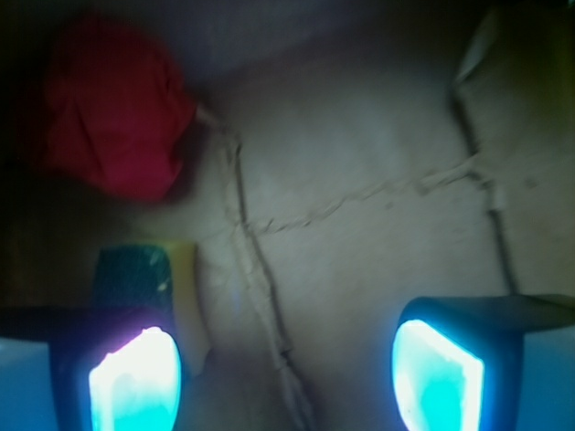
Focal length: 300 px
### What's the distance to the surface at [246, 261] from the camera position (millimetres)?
125 millimetres

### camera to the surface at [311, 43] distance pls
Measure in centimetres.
13.2 centimetres

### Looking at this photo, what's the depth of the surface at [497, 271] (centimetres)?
12.2 centimetres

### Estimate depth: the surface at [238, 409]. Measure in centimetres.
11.5 centimetres

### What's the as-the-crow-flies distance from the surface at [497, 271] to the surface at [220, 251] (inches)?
4.5 inches

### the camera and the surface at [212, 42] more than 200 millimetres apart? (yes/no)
No

